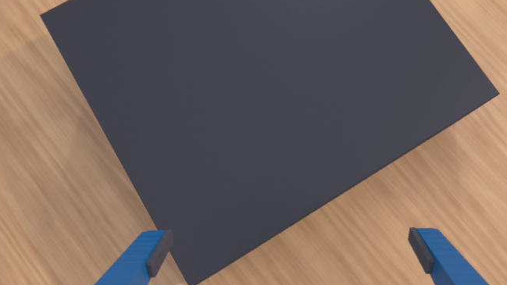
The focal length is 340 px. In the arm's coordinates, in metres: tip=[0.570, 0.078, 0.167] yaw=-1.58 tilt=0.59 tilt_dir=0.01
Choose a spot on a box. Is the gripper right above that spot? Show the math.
Box: pixel (260, 97)
Going straight down, the gripper lands at: (294, 229)
Gap right in the image ≈ -0.021 m
Gap up in the image ≈ 0.085 m
Image right, in the arm's axes = (cos(yaw), sin(yaw)) = (cos(-1.58), sin(-1.58)) = (-0.009, -1.000)
Image up, in the arm's axes = (-sin(yaw), cos(yaw)) = (1.000, -0.009)
Move = gap right * image right + gap up * image up = -0.021 * (-0.009, -1.000) + 0.085 * (1.000, -0.009) = (0.085, 0.020) m
Target = tip + move = (0.570, 0.078) + (0.085, 0.020) = (0.655, 0.098) m
Distance to move = sqrt(0.085^2 + 0.020^2) = 0.087 m
Lined up (within 0.02 m)? 0.087 >= 0.02, so no
